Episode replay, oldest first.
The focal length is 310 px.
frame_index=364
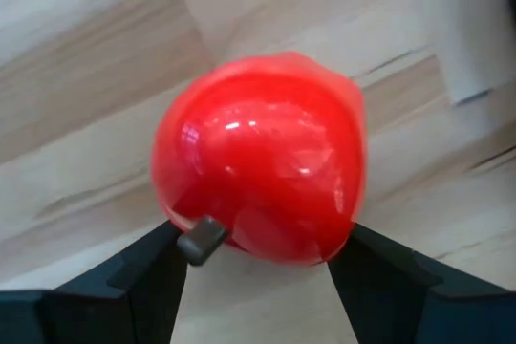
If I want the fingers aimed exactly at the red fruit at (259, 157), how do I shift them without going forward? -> 0.2 inches left and 1.4 inches up
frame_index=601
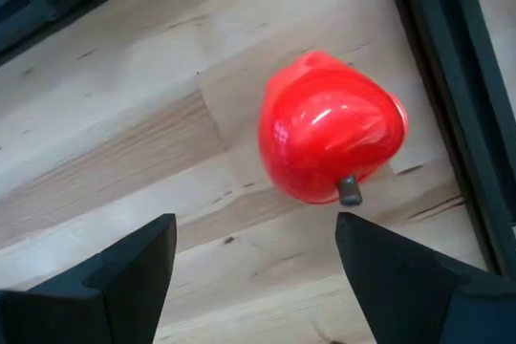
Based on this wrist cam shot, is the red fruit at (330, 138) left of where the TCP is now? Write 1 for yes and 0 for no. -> 0
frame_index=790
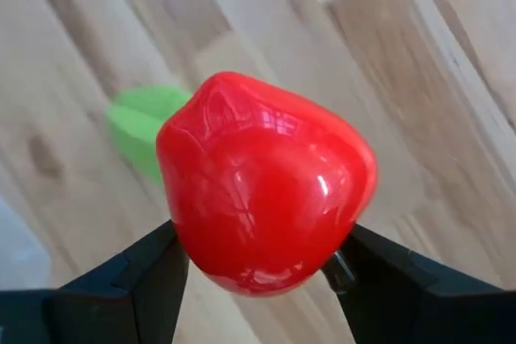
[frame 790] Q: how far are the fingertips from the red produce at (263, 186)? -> about 1.6 inches
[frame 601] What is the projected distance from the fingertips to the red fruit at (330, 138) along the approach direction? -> about 0.5 inches
